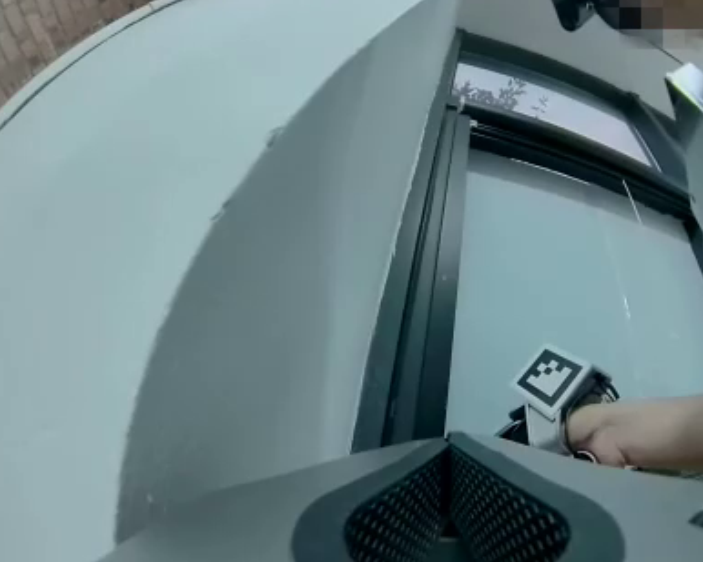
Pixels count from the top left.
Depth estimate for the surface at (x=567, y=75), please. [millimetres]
around 877 mm
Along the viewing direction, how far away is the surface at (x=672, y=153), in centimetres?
around 52.6 cm
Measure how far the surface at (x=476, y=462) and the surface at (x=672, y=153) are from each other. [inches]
around 51.9 in
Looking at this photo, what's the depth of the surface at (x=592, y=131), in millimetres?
around 720 mm
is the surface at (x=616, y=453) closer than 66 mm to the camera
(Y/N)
N
